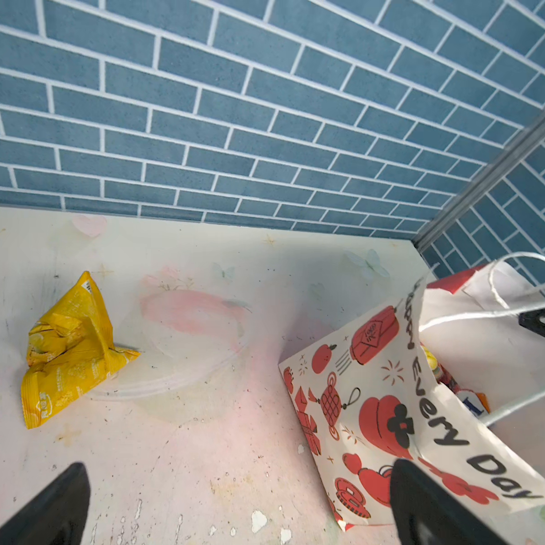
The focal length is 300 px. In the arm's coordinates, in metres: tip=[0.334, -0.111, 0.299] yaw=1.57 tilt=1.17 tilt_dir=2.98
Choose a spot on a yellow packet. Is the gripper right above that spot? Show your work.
Yellow packet: at (75, 356)
Where the gripper would land: (132, 534)
Error right in the picture ~ -0.095 m
Error up in the picture ~ 0.147 m
Picture right, in the arm's axes = (cos(yaw), sin(yaw)) = (cos(1.57), sin(1.57)) = (0.001, 1.000)
Picture up, in the arm's axes = (-sin(yaw), cos(yaw)) = (-1.000, 0.001)
Move = error right * picture right + error up * picture up = -0.095 * (0.001, 1.000) + 0.147 * (-1.000, 0.001) = (-0.147, -0.095) m
Goal = tip + move = (0.334, -0.111) + (-0.147, -0.095) = (0.187, -0.206) m
Length of the move = sqrt((-0.147)**2 + (-0.095)**2) = 0.175 m
Lined up (within 0.02 m)? 0.175 >= 0.02, so no
